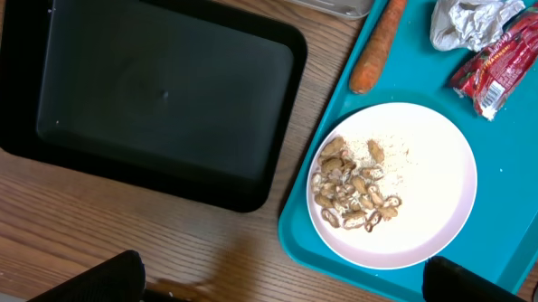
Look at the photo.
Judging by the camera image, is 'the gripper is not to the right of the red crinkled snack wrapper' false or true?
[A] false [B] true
B
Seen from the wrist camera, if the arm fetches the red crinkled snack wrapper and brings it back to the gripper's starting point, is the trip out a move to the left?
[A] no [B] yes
A
